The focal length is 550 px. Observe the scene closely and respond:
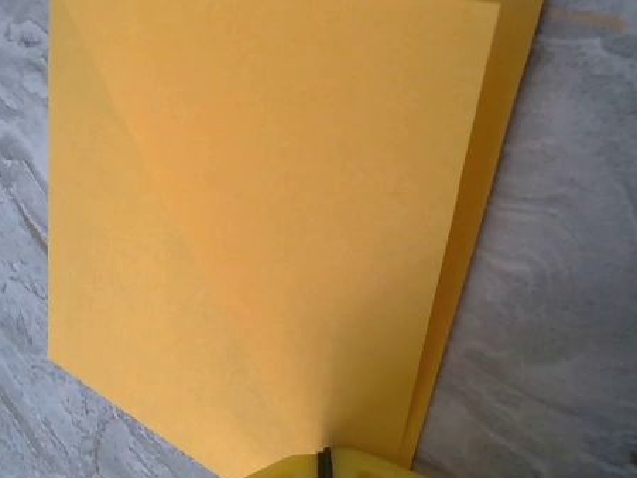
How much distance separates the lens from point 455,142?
0.07 m

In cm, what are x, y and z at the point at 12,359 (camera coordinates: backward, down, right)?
(-14.8, 3.3, -8.4)

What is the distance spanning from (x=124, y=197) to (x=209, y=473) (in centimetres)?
5.8

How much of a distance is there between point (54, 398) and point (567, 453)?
123mm

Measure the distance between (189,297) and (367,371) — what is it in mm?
38

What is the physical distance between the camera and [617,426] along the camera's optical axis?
2.63 inches

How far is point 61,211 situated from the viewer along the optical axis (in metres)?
0.12

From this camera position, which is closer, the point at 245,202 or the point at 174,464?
the point at 245,202

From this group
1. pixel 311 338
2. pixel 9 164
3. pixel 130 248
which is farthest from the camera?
pixel 9 164

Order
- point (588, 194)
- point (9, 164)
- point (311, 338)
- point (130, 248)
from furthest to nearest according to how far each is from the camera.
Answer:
point (9, 164) > point (130, 248) > point (311, 338) > point (588, 194)

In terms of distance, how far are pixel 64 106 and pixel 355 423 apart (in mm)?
85

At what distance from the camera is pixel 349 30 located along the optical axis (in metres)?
0.07

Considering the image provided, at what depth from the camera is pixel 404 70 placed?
0.236ft

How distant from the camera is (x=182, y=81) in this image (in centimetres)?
9.3

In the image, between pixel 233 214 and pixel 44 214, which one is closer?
pixel 233 214

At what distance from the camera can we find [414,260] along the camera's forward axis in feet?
0.25

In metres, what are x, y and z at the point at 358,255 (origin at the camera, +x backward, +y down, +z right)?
(-0.081, 0.002, 0.006)

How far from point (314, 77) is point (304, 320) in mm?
37

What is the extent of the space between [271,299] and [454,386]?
0.03 meters

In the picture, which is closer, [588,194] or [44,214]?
[588,194]

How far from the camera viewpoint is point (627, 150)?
0.06 m

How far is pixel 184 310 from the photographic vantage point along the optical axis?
105 mm

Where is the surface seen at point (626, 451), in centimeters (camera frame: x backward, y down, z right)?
(-6.7, 2.7, 3.8)
